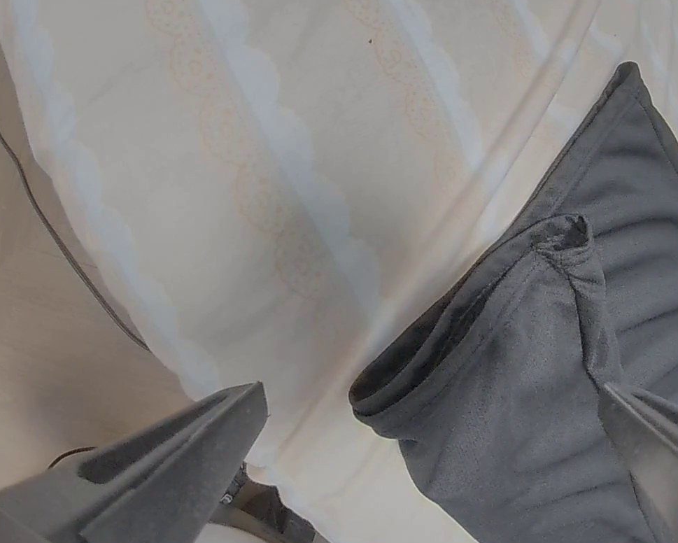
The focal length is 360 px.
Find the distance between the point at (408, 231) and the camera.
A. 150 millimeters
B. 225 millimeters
A

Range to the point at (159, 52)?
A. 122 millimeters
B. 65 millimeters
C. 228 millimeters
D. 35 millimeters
A

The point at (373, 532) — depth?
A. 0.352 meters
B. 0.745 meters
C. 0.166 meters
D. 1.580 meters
C

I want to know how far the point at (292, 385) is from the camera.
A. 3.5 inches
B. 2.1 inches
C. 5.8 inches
C

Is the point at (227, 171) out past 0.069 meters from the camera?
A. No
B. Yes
B

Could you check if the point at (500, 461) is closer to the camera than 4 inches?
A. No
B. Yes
A

